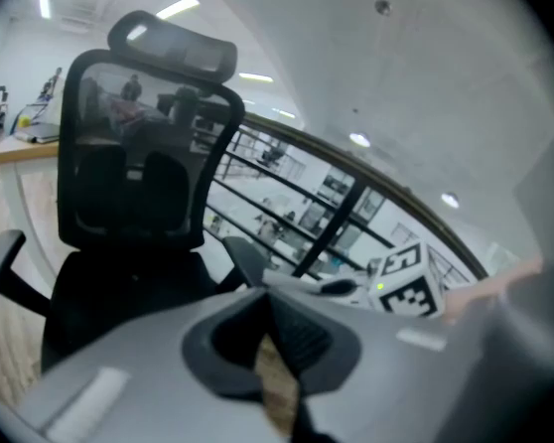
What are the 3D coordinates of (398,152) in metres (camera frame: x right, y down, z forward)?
(3.911, -2.133, 3.801)

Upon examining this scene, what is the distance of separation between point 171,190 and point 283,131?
0.511 metres

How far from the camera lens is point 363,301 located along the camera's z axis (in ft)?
0.544

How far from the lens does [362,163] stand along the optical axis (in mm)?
543

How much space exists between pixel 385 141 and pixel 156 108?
5483 mm

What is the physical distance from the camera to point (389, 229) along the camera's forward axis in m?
4.980

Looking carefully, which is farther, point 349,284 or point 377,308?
point 349,284

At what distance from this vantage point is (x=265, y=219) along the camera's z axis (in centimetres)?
468.0

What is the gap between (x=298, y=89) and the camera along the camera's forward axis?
232.9 centimetres

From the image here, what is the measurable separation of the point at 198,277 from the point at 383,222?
20.552 feet

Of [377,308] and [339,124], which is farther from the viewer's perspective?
[339,124]

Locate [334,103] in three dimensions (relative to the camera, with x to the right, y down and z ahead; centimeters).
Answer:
(162.6, -319.6, 332.2)

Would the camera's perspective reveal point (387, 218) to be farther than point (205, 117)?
Yes

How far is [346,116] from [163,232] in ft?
16.633

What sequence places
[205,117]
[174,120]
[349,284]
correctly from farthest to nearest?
[205,117], [174,120], [349,284]

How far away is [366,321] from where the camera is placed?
0.052 meters

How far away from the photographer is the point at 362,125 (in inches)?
143.57

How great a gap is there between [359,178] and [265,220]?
4196 millimetres

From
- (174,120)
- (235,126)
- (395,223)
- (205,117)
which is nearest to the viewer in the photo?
(174,120)

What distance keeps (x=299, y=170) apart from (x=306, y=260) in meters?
5.290

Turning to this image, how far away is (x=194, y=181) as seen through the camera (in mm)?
393

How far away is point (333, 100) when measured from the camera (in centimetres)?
322.4

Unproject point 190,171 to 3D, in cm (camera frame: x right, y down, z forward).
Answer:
(-24.9, -14.5, 37.5)
